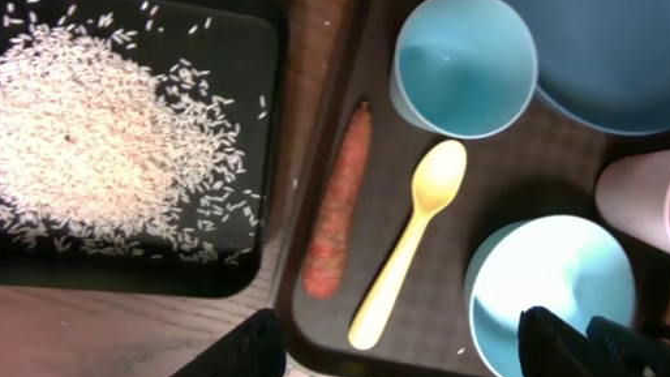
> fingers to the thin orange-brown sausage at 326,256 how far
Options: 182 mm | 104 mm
182 mm
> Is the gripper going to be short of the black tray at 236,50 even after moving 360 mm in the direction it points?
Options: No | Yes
No
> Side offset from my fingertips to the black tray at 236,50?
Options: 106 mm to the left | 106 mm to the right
106 mm to the left
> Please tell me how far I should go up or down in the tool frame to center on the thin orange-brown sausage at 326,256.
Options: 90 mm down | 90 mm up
90 mm down
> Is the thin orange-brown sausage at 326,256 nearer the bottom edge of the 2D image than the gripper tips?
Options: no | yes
no
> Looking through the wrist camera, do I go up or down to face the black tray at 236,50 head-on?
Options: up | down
up
